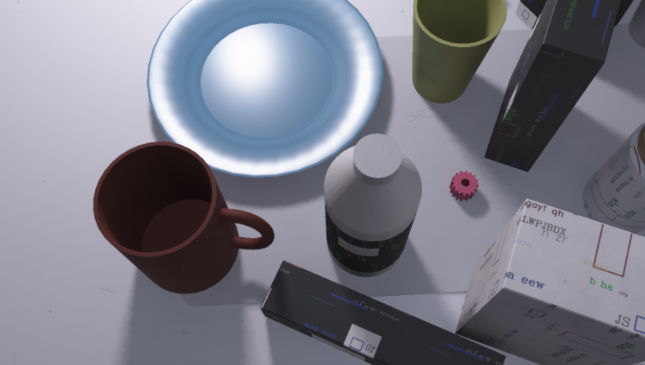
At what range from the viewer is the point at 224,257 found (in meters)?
0.51

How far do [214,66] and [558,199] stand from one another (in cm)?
34.0

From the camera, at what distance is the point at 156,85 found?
1.944 feet

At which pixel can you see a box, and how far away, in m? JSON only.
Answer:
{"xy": [364, 324], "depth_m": 0.487}

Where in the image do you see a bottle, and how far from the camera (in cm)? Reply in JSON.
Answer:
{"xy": [370, 205], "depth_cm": 41.5}

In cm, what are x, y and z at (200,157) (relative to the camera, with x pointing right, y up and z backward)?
(-8.7, 1.8, -45.8)

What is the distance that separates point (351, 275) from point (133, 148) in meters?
0.21

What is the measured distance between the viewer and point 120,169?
1.533ft

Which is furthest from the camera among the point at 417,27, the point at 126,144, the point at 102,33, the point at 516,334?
the point at 102,33

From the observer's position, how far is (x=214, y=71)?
2.013 ft

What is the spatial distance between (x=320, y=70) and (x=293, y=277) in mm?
213

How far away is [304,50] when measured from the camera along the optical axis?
621 millimetres

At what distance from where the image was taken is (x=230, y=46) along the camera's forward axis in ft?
2.05

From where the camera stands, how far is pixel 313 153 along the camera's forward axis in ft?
1.85

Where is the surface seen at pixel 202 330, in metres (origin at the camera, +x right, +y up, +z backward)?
(-0.098, -0.121, -0.525)

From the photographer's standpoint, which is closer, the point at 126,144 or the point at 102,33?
the point at 126,144

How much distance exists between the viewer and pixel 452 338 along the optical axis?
482 millimetres

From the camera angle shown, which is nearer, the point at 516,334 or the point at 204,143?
the point at 516,334

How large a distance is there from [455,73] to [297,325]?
24.6 centimetres
